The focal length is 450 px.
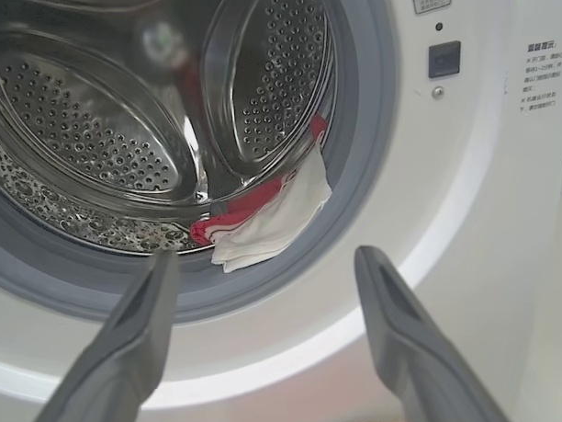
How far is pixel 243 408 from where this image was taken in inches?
15.10

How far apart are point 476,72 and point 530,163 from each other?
7.7 cm

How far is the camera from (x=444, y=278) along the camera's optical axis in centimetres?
34.8

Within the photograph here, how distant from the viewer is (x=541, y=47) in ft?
0.897

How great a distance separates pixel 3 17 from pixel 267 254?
244 millimetres

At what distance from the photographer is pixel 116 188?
0.364 metres

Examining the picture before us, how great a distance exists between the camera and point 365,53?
26.9 cm

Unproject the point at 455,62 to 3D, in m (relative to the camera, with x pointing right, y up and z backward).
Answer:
(0.108, 0.092, -0.283)

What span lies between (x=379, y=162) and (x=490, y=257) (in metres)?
0.122

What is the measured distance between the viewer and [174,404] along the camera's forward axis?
0.365 m

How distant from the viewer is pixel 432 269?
341 mm

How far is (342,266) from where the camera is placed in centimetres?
34.6

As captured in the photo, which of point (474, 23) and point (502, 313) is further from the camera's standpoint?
point (502, 313)

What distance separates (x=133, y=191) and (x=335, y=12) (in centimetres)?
21.0

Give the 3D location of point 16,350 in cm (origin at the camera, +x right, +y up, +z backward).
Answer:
(-20.3, -10.7, -33.0)

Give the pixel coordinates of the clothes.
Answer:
(272, 213)

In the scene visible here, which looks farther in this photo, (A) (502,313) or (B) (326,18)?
(A) (502,313)

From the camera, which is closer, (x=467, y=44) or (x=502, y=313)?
(x=467, y=44)
